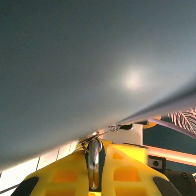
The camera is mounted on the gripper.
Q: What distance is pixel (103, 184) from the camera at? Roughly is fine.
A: 2 in.
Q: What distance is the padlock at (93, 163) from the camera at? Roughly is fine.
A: 3 in.
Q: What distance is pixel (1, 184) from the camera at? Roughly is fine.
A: 8 in.
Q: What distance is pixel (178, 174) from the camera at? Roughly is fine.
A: 9 in.
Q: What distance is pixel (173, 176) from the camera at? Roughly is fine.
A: 9 in.
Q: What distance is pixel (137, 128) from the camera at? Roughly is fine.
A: 8 in.
